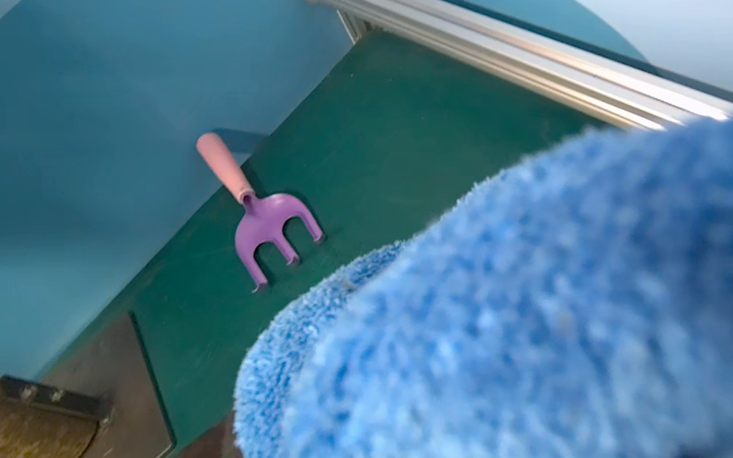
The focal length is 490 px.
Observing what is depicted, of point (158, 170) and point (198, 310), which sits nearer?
point (198, 310)

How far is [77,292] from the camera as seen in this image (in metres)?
0.575

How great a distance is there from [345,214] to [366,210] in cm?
2.2

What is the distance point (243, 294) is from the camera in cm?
49.4

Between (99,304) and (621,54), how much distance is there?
57.4 centimetres

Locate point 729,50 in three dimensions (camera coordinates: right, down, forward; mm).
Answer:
(260, -121, 302)

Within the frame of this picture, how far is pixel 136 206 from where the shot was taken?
22.75 inches

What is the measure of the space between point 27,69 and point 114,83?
0.201 feet

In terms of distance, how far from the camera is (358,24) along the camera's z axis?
0.633 m

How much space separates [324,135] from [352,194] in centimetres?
9.4

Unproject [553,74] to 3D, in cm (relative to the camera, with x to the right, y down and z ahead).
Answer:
(16.1, -12.5, 39.4)

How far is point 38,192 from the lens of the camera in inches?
20.58

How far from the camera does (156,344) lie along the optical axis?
0.504 meters

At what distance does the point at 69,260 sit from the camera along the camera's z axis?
22.07 inches

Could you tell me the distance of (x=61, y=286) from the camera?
566 millimetres

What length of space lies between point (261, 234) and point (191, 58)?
0.611 feet

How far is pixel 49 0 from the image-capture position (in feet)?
1.533

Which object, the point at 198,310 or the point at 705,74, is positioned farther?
the point at 198,310

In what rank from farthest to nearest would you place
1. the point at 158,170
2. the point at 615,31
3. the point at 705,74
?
1. the point at 158,170
2. the point at 615,31
3. the point at 705,74

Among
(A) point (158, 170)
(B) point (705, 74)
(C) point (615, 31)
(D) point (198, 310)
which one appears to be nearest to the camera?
(B) point (705, 74)

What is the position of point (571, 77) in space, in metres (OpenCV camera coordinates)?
(0.172, -0.120, 0.383)

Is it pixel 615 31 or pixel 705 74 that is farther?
pixel 615 31

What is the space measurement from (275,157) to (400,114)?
0.481 feet
